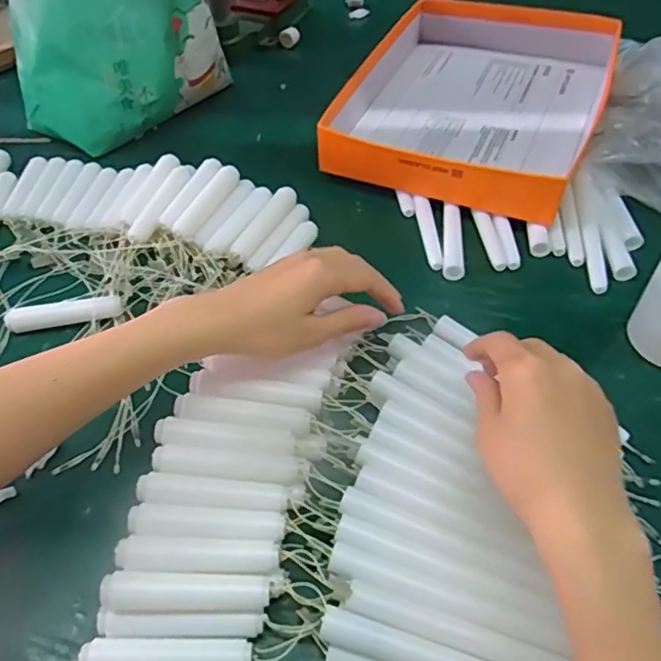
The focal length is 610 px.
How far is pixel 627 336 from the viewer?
0.471m

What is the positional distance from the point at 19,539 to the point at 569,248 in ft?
1.576

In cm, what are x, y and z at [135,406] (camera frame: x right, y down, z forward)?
(-14.2, 5.5, 43.6)

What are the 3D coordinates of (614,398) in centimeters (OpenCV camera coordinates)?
(20.1, 4.8, 43.4)

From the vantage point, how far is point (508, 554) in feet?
1.131

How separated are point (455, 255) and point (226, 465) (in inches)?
10.86

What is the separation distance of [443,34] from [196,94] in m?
0.305

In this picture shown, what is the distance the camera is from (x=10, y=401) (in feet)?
1.038

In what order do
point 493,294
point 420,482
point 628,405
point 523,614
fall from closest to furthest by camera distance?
1. point 523,614
2. point 420,482
3. point 628,405
4. point 493,294

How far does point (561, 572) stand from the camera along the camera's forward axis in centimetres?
26.7

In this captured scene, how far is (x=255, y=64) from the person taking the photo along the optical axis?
0.780 meters

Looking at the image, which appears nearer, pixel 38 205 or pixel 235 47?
pixel 38 205

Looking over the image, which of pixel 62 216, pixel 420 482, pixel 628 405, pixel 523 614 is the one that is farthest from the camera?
pixel 62 216

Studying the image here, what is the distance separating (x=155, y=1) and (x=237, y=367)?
38.4cm

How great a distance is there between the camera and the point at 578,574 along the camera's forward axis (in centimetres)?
26.4

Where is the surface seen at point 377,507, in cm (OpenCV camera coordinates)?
(2.8, 10.5, 35.7)

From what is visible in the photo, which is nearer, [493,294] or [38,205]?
[493,294]

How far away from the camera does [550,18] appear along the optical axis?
0.686m

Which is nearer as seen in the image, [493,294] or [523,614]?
[523,614]

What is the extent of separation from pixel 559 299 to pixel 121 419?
0.356m

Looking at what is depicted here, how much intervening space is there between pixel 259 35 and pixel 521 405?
686mm

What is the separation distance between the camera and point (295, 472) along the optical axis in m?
0.371

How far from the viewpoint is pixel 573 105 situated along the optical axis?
649mm
